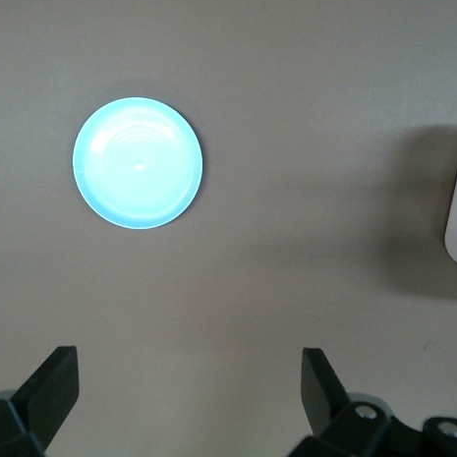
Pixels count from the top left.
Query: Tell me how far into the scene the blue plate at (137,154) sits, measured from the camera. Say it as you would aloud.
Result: Twenty-two inches
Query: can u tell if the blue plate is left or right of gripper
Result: Left
